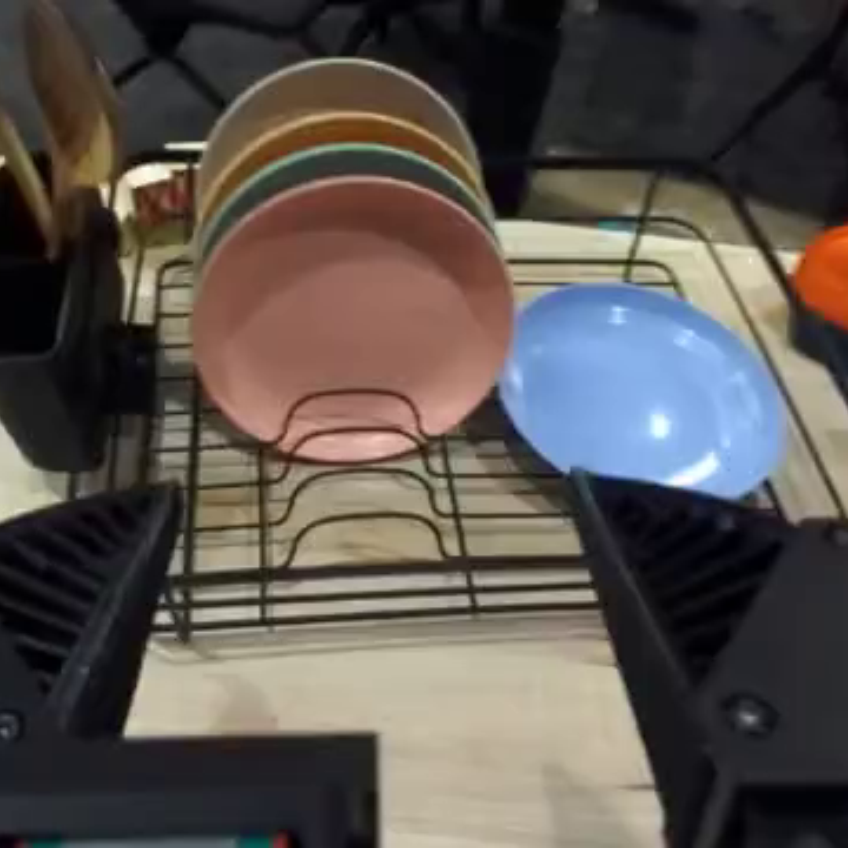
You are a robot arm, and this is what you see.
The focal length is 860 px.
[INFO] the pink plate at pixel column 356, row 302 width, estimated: 172 millimetres
